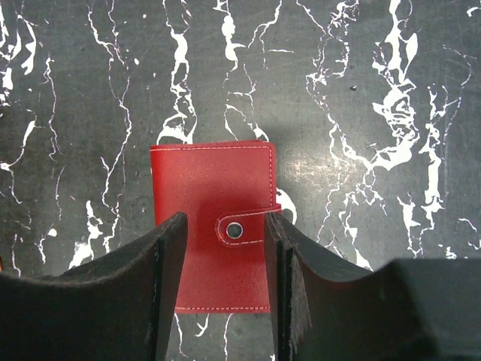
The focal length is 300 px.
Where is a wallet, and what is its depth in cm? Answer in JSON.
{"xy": [221, 183], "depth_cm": 18.0}
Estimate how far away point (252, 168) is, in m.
0.179
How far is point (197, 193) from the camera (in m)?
0.180
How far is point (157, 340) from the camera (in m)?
0.089
